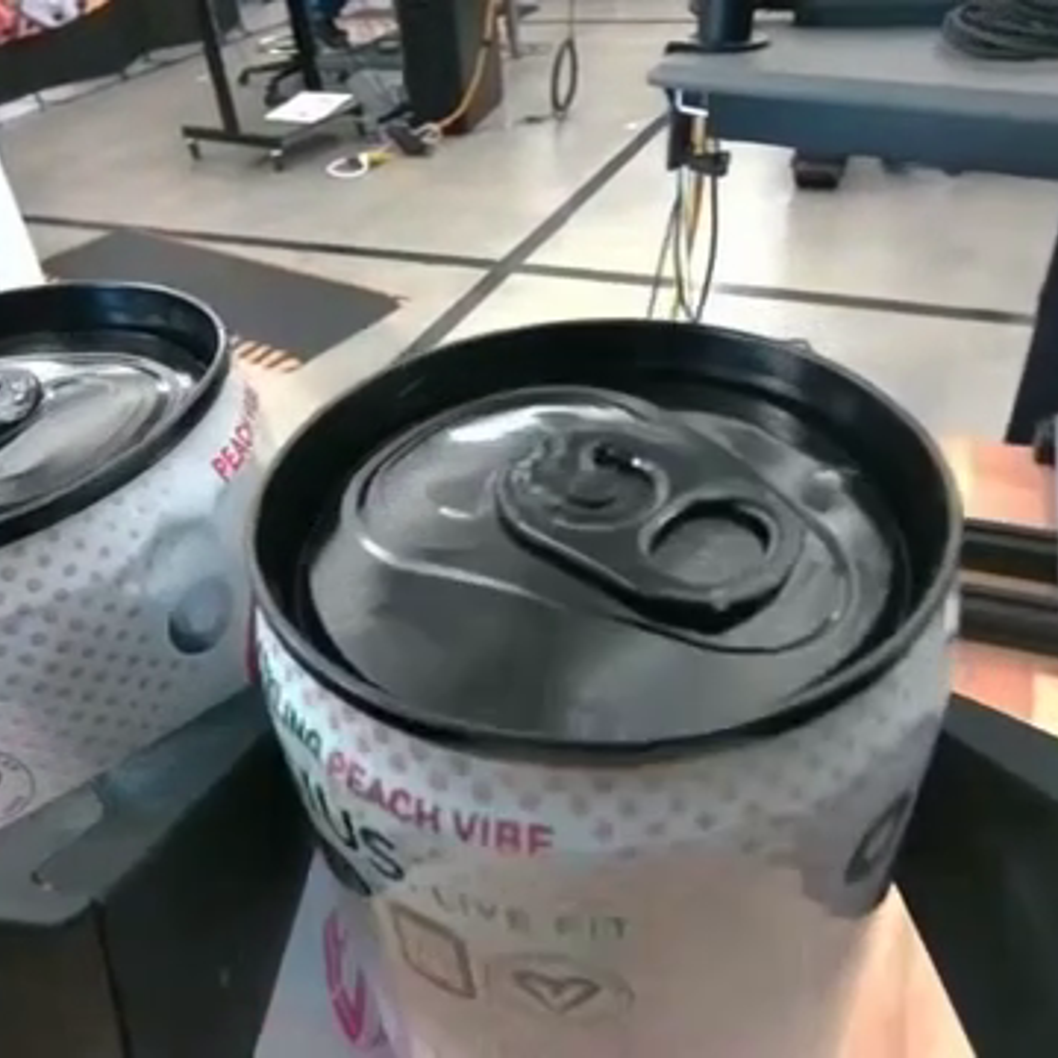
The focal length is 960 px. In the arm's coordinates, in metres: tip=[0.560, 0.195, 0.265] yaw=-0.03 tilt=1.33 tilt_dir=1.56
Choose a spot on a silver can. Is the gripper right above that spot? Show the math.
Silver can: pixel (603, 545)
Going straight down, the gripper lands at: (593, 703)
Offset right in the picture ~ 0.001 m
Offset up in the picture ~ -0.018 m (as if seen from straight overhead; perspective puts the point's pixel above the landing spot)
Picture right, in the arm's axes = (cos(yaw), sin(yaw)) = (cos(-0.03), sin(-0.03)) = (1.000, -0.030)
Picture up, in the arm's axes = (-sin(yaw), cos(yaw)) = (0.030, 1.000)
Move = offset right * picture right + offset up * picture up = 0.001 * (1.000, -0.030) + (-0.018) * (0.030, 1.000) = (0.000, -0.018) m
Target = tip + move = (0.560, 0.195) + (0.000, -0.018) = (0.560, 0.177) m
Distance to move = sqrt(0.000**2 + (-0.018)**2) = 0.018 m
Lined up (within 0.02 m)? 0.018 < 0.02, so yes
